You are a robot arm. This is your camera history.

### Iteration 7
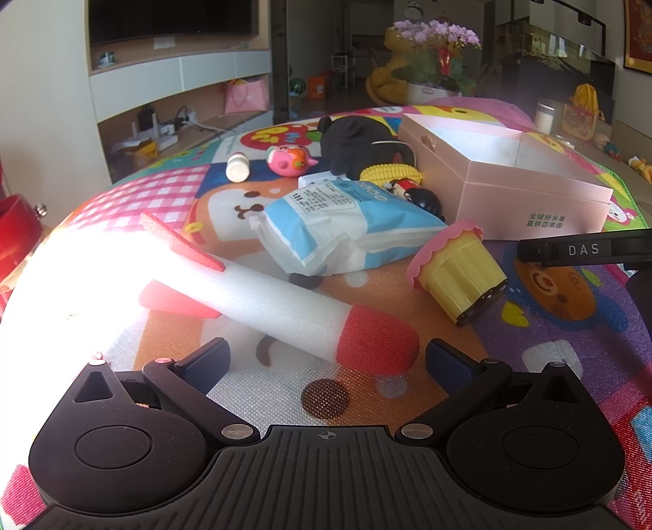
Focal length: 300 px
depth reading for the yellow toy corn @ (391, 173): 281mm

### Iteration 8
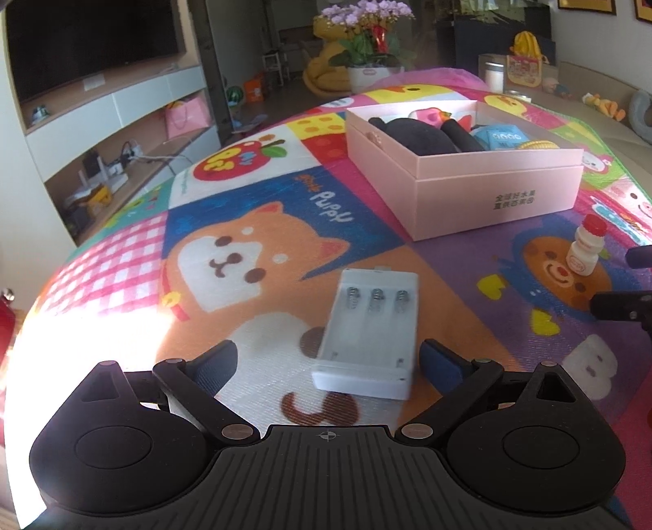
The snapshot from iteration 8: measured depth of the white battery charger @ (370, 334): 157mm
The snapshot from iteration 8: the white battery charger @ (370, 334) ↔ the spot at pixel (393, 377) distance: 31mm
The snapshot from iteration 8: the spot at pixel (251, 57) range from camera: 3898mm
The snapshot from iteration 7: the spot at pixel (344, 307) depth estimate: 147mm
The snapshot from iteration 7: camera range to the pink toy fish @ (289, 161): 308mm
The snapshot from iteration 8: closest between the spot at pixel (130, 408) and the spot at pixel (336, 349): the spot at pixel (130, 408)
